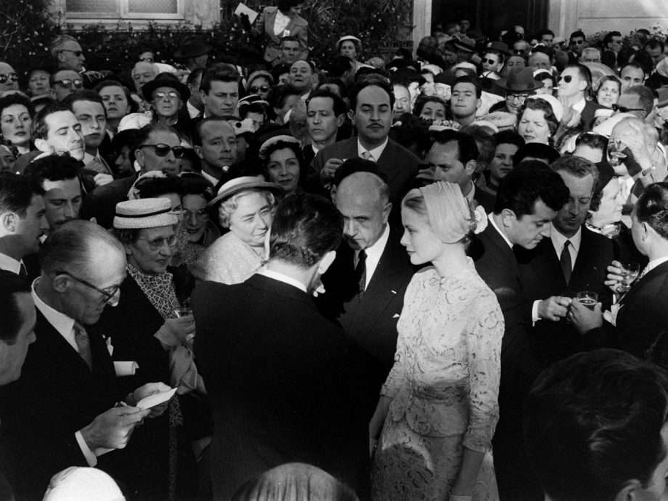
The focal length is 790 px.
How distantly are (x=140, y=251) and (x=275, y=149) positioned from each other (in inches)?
60.0

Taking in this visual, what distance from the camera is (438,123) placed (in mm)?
6137

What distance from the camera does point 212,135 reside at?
494cm

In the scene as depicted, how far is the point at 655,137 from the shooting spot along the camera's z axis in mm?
5179

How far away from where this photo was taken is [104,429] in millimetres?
2568

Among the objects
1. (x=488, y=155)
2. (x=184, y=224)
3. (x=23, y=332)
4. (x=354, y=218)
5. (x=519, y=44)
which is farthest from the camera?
(x=519, y=44)

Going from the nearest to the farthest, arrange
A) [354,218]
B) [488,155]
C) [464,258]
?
1. [464,258]
2. [354,218]
3. [488,155]

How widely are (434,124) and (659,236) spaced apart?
9.92 ft

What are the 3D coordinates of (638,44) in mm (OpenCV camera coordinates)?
(4624, -3132, 11989)

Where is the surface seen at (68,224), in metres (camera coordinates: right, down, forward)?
(-0.92, -0.09, 2.76)

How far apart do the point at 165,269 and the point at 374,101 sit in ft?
6.78

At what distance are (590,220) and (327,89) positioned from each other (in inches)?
81.2

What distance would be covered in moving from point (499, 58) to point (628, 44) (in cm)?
283

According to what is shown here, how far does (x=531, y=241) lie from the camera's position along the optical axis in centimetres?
353

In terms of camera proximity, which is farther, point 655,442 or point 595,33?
point 595,33

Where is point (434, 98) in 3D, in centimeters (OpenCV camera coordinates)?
(84, -128, 664)

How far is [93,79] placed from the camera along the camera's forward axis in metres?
8.15

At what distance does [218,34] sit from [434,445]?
9544mm

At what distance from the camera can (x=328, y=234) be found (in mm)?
2504

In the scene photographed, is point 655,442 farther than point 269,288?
No

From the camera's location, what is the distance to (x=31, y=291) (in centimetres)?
246

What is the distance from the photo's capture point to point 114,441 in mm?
2575

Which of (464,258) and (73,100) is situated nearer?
(464,258)
